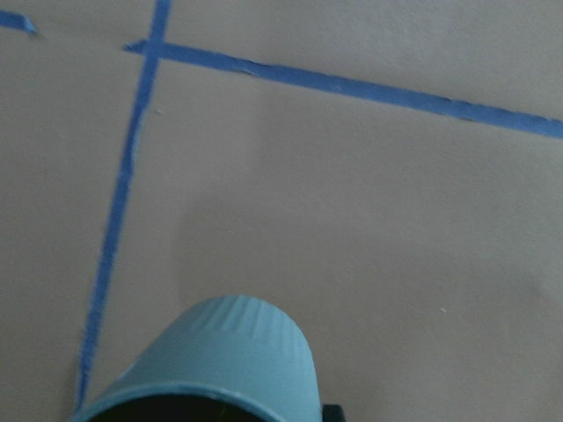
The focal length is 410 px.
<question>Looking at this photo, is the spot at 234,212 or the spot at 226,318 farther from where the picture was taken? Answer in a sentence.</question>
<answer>The spot at 234,212 is deeper.</answer>
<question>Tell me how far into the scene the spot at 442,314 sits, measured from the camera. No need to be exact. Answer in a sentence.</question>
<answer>The depth is 0.23 m.</answer>
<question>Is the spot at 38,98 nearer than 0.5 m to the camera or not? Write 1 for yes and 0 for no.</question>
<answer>1</answer>
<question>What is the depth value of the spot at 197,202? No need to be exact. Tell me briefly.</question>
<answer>0.24 m.</answer>
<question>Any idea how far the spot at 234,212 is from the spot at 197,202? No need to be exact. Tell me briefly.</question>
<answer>Around 0.02 m, point to point.</answer>
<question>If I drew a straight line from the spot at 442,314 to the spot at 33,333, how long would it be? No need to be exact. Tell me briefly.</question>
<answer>roughly 0.25 m</answer>
